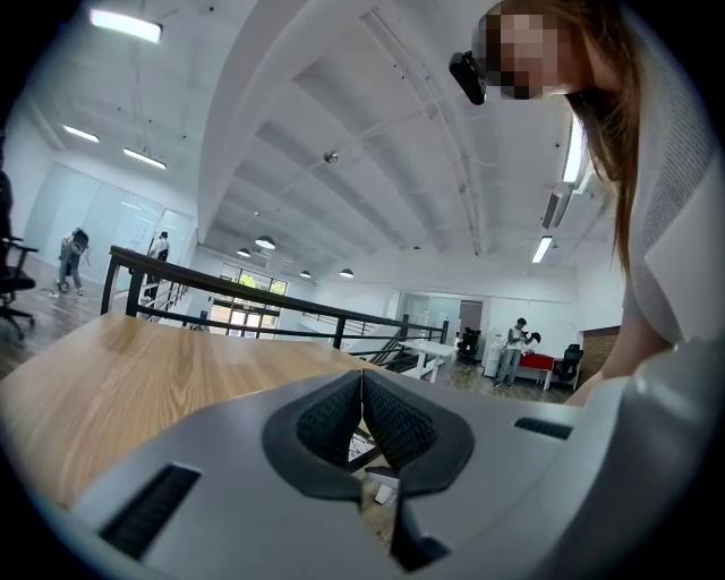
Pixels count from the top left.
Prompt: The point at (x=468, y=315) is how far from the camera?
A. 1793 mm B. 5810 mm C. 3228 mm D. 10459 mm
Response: B. 5810 mm

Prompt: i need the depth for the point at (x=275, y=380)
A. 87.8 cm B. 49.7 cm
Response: B. 49.7 cm

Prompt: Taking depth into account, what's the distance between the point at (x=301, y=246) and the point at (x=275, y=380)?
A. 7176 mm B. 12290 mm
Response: A. 7176 mm

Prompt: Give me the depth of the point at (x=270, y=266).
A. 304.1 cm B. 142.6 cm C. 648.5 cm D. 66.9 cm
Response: C. 648.5 cm

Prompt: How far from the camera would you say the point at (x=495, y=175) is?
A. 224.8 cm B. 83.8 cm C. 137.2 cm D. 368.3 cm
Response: A. 224.8 cm

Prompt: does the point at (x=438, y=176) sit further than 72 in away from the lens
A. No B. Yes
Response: B. Yes

